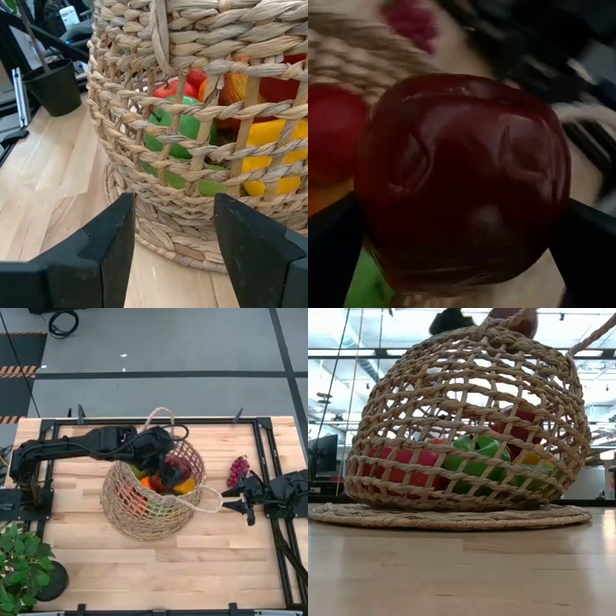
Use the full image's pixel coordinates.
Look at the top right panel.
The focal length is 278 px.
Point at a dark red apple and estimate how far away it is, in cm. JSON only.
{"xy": [464, 171], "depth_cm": 7.8}
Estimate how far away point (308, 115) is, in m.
0.220
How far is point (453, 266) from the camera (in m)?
0.090
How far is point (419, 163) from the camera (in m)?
0.078
